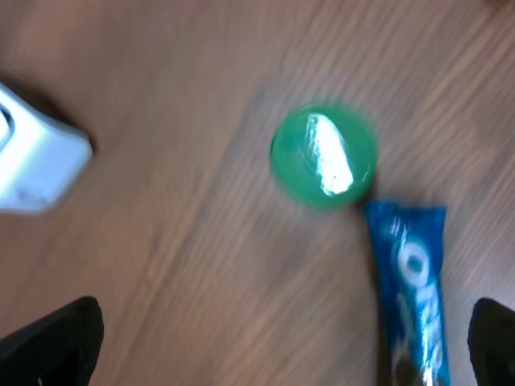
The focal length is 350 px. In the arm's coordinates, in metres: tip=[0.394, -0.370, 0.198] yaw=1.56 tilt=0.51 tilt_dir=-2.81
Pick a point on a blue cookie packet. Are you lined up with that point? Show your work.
Blue cookie packet: pixel (406, 228)
Spot straight below the gripper: (323, 239)
Error right in the picture: about 0.061 m
Error up in the picture: about 0.014 m
Picture right, in the arm's axes = (cos(yaw), sin(yaw)) = (cos(1.56), sin(1.56)) = (0.011, 1.000)
Picture up, in the arm's axes = (-sin(yaw), cos(yaw)) = (-1.000, 0.011)
Move = error right * picture right + error up * picture up = 0.061 * (0.011, 1.000) + 0.014 * (-1.000, 0.011) = (-0.013, 0.061) m
Target = tip + move = (0.394, -0.370) + (-0.013, 0.061) = (0.381, -0.309) m
Distance to move = sqrt((-0.013)^2 + 0.061^2) = 0.062 m
Lined up (within 0.02 m)? 0.062 >= 0.02, so no
